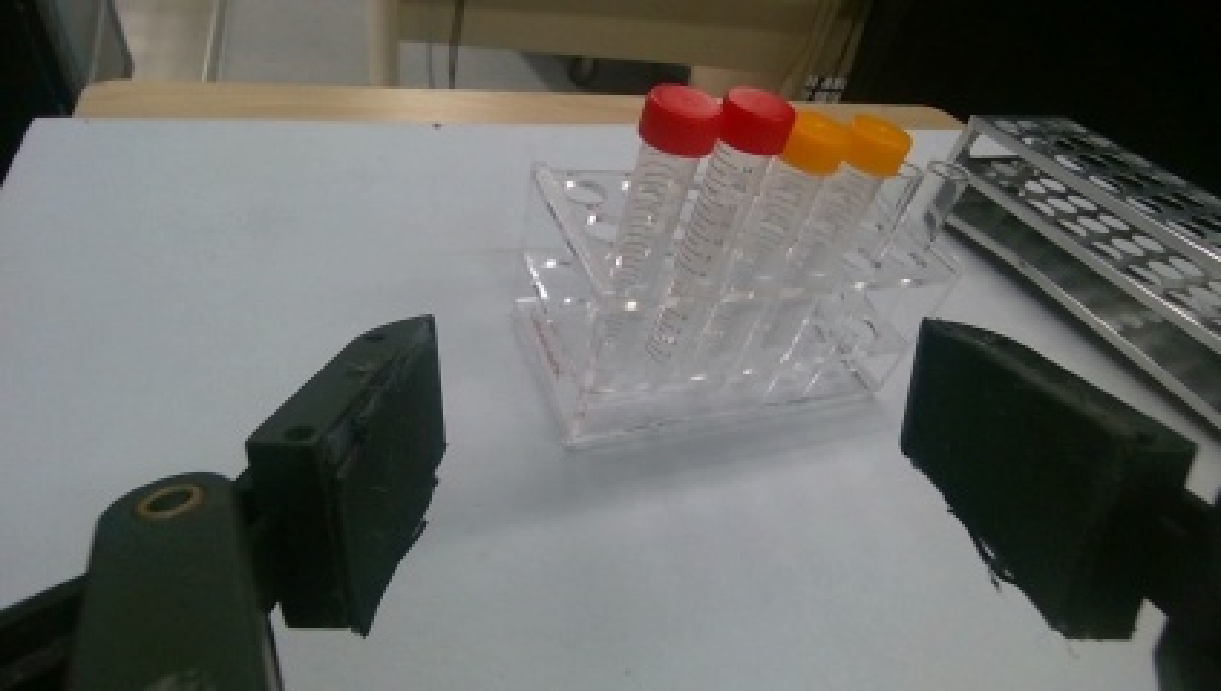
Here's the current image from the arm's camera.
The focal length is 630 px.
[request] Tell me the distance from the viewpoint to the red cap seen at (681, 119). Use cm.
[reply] About 15.7 centimeters
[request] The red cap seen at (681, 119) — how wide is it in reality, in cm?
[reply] About 2.0 centimeters
